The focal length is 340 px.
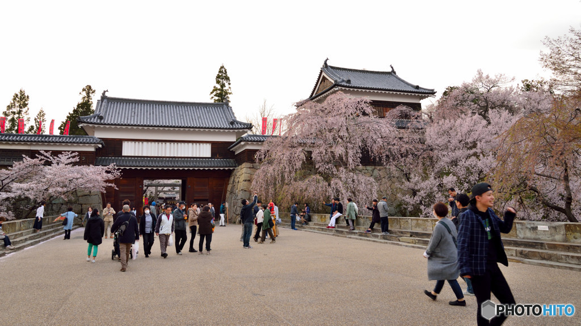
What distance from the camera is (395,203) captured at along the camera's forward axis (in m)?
25.3

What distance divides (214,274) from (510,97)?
2518 cm

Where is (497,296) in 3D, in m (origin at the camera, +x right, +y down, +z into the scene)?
(2.05, 1.33, 3.37)

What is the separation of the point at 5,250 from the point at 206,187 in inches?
636

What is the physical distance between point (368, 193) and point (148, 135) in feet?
58.0

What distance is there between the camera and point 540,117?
9453 mm

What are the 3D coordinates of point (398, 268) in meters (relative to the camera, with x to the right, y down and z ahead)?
(2.47, 2.42, 7.79)

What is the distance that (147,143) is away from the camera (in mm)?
26469

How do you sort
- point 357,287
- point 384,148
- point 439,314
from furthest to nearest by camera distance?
point 384,148 → point 357,287 → point 439,314

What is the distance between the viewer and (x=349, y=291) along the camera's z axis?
5781mm

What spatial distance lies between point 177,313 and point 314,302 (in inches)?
78.1

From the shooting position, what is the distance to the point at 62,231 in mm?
19328

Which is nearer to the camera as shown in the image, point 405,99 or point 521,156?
point 521,156

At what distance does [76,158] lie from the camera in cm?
2228

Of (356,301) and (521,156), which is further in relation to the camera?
(521,156)

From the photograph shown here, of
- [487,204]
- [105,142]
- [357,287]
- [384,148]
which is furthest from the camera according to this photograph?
[105,142]

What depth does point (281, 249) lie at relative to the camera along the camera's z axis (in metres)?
11.3

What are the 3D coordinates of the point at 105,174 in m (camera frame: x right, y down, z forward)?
(-12.13, 0.78, 22.19)

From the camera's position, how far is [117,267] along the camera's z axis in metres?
8.58

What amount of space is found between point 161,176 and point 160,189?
3467 centimetres

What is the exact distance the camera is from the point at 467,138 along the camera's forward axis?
19.5 m

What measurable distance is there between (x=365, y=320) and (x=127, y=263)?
690cm

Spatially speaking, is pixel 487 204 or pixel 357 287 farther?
pixel 357 287
